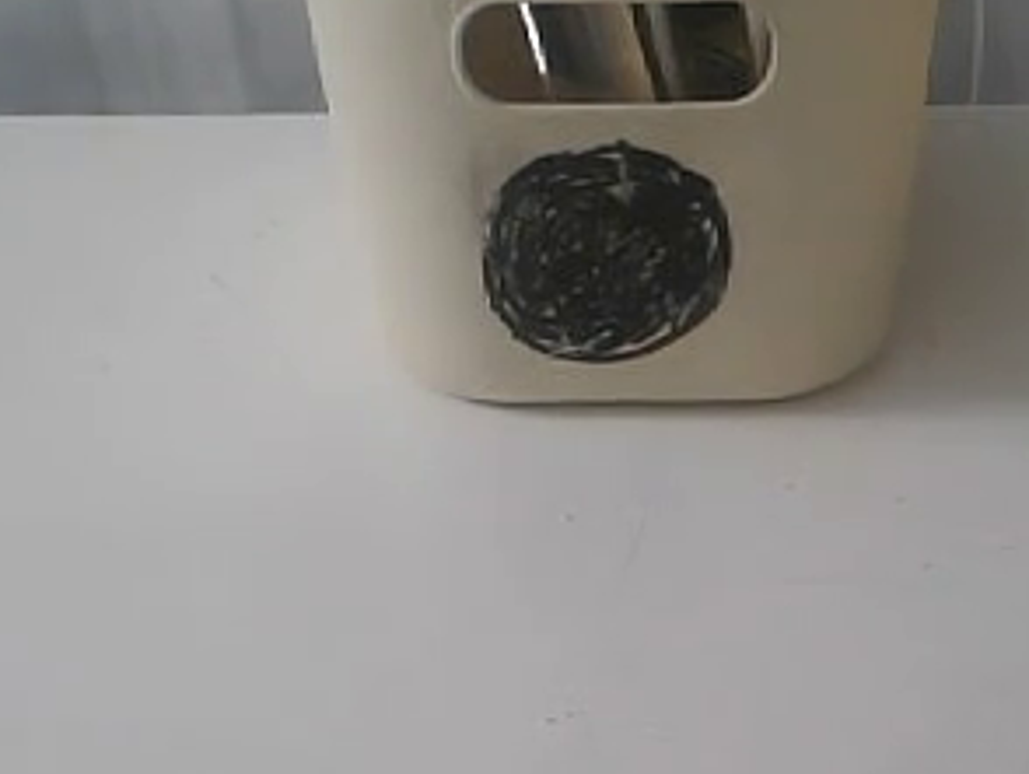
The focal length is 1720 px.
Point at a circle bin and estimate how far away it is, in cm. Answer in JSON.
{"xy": [694, 246], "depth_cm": 45.9}
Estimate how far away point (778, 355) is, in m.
0.484
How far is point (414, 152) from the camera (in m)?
0.444
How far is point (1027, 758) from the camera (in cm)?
37.5
